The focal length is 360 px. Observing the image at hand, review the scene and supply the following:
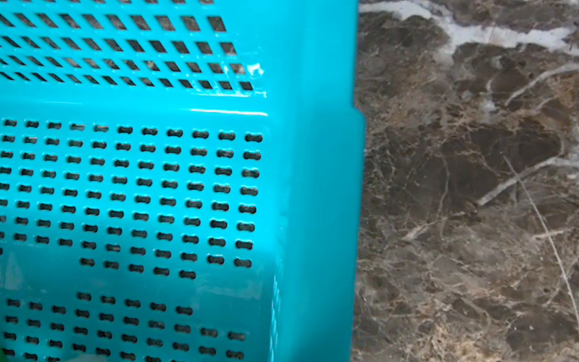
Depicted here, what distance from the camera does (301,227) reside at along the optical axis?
80mm

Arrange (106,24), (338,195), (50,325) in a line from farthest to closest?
(50,325)
(106,24)
(338,195)

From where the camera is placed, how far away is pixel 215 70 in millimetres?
168

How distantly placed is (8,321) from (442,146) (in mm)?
253

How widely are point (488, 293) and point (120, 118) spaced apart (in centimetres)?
20.9

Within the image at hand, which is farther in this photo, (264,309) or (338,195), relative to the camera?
(264,309)

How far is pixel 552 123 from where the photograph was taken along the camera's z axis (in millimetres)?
175

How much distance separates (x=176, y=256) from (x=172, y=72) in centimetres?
8.7

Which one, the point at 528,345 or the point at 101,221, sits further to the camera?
the point at 101,221

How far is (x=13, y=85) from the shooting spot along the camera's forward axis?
20.4 centimetres

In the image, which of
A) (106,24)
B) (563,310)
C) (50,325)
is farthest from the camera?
(50,325)

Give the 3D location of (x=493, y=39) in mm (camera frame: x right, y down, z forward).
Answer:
(104, -67, 183)

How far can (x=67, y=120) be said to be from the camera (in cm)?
20.6

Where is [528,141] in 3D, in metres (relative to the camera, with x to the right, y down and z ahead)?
(0.118, -0.018, 0.176)

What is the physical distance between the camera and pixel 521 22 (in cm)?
18.1

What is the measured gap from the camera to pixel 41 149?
20.7 centimetres

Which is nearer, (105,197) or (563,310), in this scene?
(563,310)

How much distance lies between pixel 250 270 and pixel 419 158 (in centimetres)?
10.2

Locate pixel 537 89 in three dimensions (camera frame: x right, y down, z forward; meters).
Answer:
(0.123, -0.042, 0.177)

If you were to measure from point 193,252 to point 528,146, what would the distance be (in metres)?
0.177

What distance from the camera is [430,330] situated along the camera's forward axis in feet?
0.577

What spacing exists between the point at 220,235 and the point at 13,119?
0.137 meters

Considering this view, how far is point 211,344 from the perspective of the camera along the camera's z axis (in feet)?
0.606
